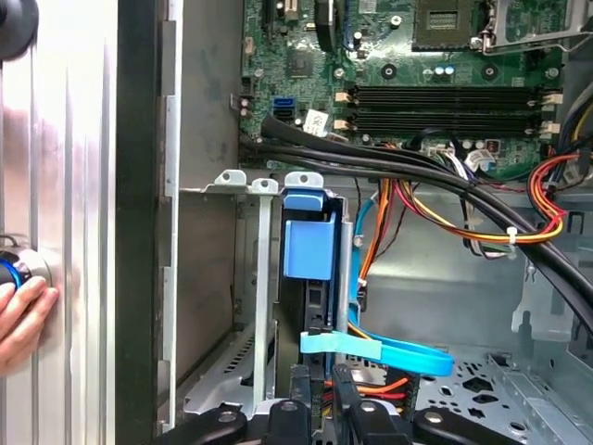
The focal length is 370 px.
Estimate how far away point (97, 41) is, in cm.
34.5
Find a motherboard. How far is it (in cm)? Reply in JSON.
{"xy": [387, 69], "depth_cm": 28.7}
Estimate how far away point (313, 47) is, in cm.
29.6
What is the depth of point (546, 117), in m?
0.259
